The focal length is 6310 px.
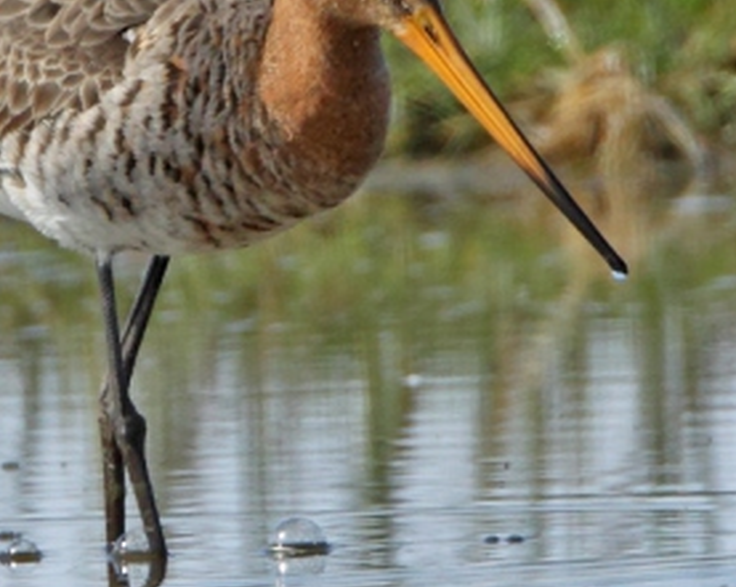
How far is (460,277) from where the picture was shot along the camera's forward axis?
1880 cm

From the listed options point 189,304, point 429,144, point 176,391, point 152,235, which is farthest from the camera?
point 429,144

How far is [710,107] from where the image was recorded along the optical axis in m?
22.9

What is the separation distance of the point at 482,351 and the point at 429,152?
7.33 metres

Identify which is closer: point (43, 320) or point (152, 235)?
point (152, 235)

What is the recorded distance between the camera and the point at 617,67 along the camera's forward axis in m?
22.4

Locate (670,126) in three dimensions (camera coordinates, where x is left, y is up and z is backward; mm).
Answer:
(-1079, 596, -22480)

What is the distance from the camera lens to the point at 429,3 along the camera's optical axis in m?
12.5

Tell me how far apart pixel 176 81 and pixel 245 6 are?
1.22 feet

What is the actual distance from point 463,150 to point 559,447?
32.3 ft

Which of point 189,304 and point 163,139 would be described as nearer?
point 163,139

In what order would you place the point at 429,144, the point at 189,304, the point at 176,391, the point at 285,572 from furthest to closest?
the point at 429,144, the point at 189,304, the point at 176,391, the point at 285,572

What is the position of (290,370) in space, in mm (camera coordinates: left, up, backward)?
(190, -190, -15595)

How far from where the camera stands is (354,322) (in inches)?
677

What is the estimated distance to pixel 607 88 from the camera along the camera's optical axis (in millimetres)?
22340

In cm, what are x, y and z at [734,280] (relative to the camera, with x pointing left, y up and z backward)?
(-104, 4, -1790)

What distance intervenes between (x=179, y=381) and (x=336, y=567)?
4869 mm

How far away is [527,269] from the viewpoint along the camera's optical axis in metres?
19.2

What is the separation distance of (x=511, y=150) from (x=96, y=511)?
115cm

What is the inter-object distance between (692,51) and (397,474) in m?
10.2

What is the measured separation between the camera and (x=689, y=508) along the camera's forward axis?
11945 millimetres

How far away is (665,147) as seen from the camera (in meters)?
22.7

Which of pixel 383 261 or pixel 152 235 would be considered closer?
pixel 152 235
